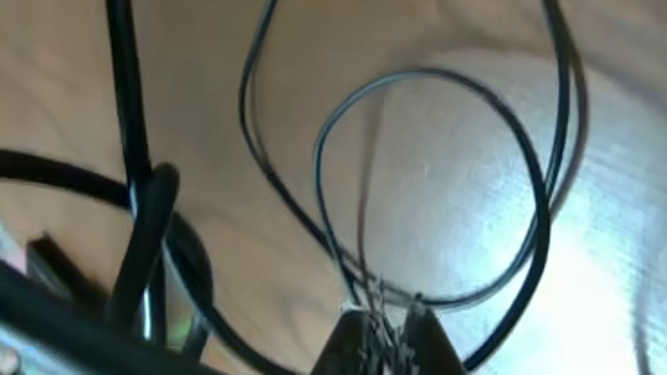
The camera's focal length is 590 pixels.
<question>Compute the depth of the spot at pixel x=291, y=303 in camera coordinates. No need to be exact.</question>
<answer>41 cm</answer>
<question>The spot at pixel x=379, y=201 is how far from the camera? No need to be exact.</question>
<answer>33 cm</answer>
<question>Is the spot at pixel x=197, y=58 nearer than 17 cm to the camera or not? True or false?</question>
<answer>False</answer>
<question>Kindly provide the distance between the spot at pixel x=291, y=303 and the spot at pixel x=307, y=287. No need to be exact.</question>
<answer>2 cm</answer>
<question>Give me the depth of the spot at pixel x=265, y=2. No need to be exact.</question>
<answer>35 cm</answer>
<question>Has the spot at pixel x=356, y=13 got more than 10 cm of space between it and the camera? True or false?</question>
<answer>True</answer>
